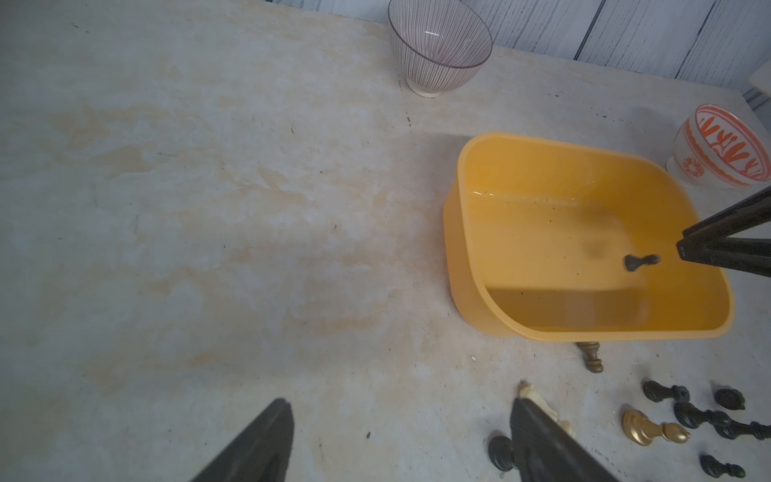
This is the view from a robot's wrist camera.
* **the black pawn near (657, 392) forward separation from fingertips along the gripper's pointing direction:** 9.9 cm
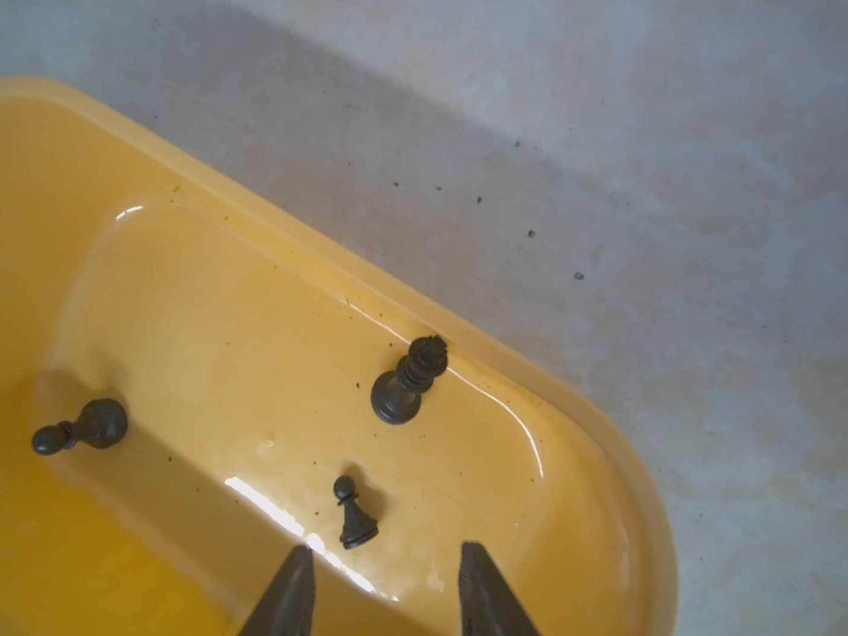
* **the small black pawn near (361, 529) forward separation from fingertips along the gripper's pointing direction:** 4.4 cm
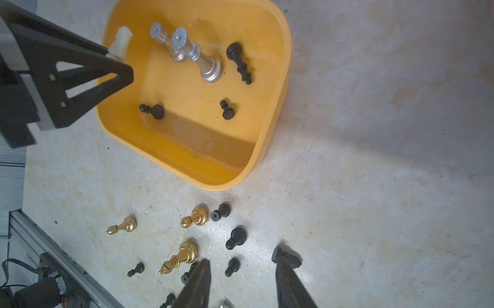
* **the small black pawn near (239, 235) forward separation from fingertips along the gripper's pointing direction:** 9.4 cm
